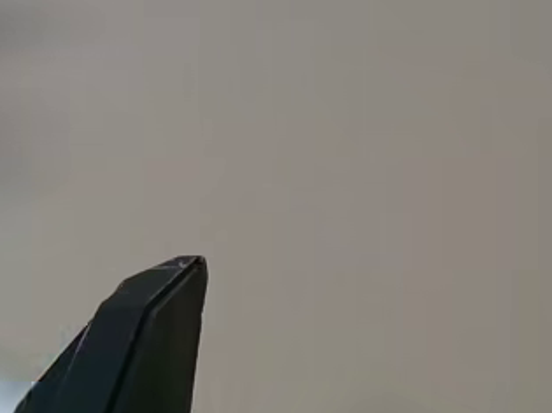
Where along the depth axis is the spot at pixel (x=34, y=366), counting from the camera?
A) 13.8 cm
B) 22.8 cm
B
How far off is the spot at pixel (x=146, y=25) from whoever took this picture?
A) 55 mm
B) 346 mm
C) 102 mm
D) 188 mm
B
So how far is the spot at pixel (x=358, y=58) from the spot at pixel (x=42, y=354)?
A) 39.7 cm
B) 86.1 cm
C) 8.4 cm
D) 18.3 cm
D
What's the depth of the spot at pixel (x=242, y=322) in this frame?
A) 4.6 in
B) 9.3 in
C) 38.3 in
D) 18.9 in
B
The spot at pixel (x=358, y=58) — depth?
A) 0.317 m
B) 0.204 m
A
